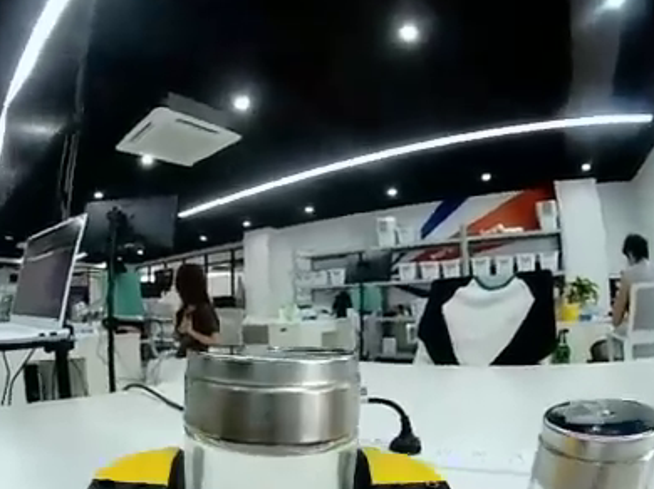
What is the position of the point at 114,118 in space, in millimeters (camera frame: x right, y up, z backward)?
(-2094, 1393, -3018)

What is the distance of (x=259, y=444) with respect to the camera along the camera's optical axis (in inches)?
3.05

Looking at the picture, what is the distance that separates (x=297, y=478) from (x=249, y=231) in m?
5.769

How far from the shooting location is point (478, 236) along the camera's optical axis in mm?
4598

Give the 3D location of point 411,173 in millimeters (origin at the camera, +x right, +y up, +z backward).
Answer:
(1281, 1080, -5162)

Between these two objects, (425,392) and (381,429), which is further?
(425,392)

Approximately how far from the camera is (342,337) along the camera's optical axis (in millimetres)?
4067

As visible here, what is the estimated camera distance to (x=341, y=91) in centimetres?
322.7

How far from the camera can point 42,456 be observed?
9.17 inches

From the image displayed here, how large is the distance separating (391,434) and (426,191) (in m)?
5.312

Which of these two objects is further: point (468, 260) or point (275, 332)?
point (468, 260)

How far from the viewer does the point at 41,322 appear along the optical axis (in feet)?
1.711

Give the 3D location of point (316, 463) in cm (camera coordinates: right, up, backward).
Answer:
(-0.1, -5.7, -8.1)

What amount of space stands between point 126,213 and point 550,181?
5.105m

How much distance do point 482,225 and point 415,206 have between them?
3.678 feet

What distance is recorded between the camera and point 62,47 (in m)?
0.534

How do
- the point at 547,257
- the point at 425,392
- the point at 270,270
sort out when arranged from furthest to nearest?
the point at 270,270 → the point at 547,257 → the point at 425,392

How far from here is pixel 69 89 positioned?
19.04 inches

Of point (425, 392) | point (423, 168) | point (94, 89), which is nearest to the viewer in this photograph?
point (425, 392)

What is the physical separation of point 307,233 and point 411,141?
7.912ft

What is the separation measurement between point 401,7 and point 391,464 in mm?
2827

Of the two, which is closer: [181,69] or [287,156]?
[181,69]

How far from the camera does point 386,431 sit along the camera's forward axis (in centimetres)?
40.7
